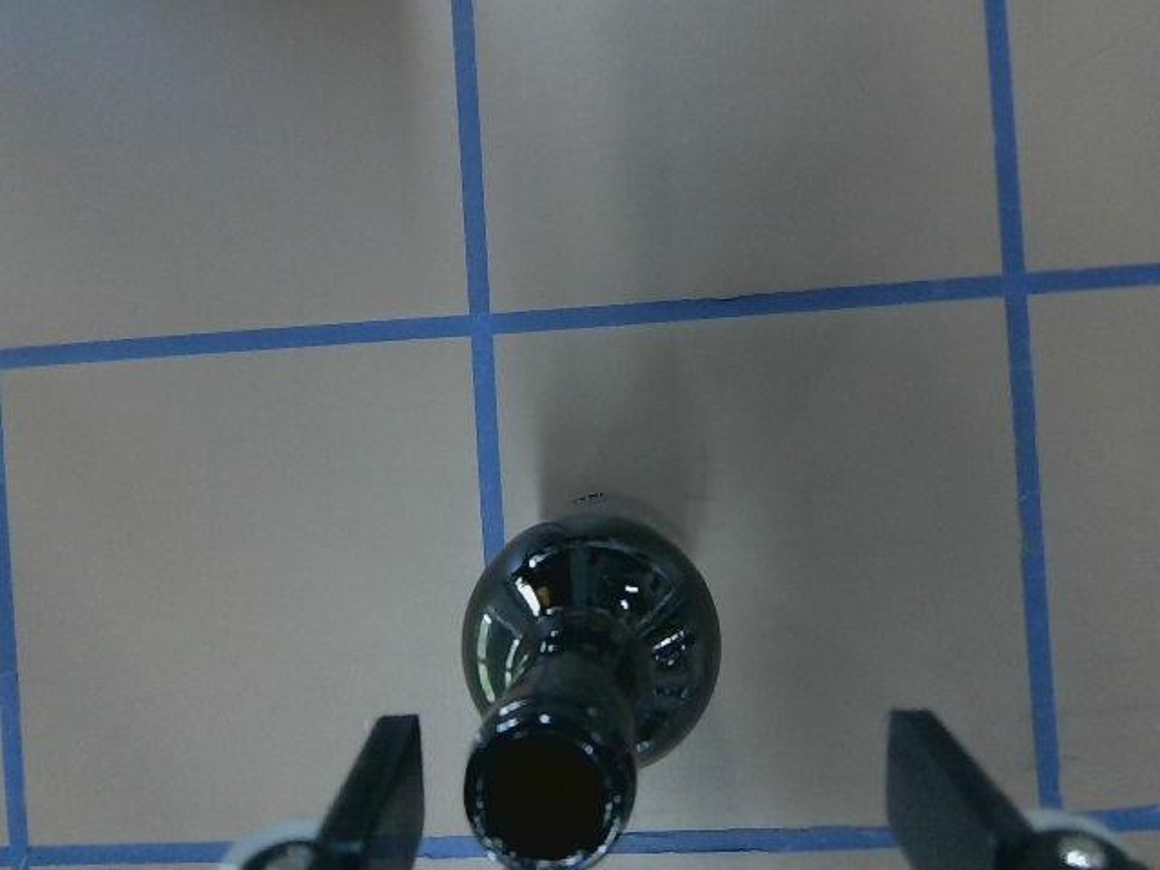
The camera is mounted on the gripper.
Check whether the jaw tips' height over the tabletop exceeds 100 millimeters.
yes
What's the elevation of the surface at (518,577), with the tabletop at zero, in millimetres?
around 160 millimeters
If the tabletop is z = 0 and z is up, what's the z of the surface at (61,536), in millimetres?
around 0 millimeters
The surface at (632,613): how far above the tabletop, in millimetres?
around 165 millimeters
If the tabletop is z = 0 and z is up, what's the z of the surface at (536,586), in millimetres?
around 163 millimeters
